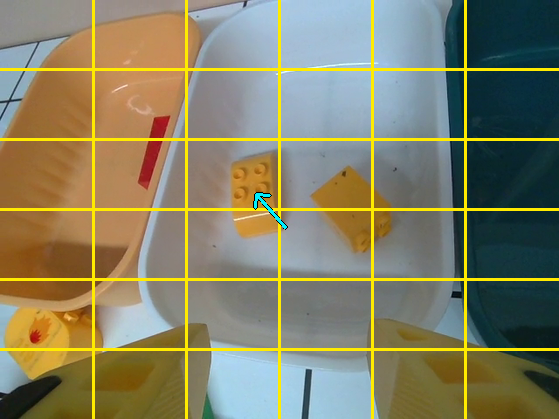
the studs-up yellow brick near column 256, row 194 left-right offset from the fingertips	left: 1.8 centimeters
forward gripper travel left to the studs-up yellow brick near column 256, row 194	15.1 centimeters
